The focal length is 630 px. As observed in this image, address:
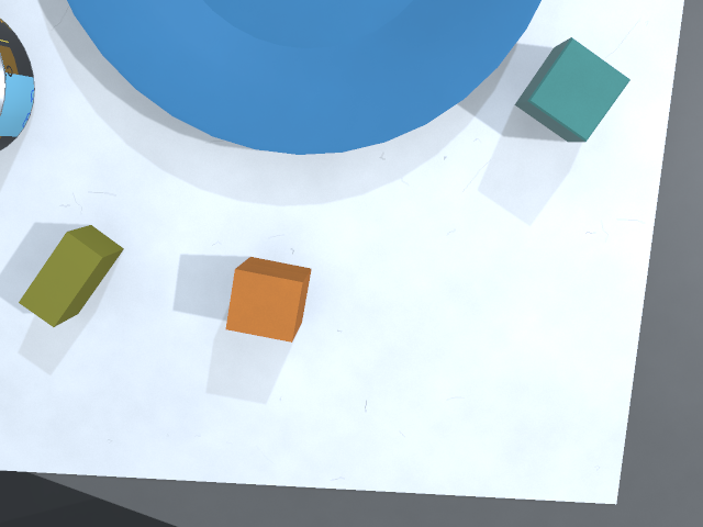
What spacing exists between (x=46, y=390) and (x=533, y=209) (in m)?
0.310

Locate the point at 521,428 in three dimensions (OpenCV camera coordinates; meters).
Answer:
(0.103, 0.100, 0.375)

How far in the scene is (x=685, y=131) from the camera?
1.106 ft

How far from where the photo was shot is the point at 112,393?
0.388m

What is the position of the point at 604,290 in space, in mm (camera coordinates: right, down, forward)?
(146, 16, 356)

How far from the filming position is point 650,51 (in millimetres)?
329

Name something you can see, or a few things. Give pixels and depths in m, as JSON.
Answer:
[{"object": "block", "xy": [268, 299], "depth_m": 0.333}]

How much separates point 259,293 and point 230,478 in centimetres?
13.6

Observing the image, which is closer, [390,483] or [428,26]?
[428,26]

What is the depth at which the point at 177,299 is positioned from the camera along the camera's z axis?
0.374 metres

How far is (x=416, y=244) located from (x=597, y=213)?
10.3cm

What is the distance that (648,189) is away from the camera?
1.125 feet

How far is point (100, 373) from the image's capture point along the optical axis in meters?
0.386

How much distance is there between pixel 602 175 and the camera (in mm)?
343

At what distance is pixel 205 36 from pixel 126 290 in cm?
15.1

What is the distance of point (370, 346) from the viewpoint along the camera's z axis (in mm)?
372
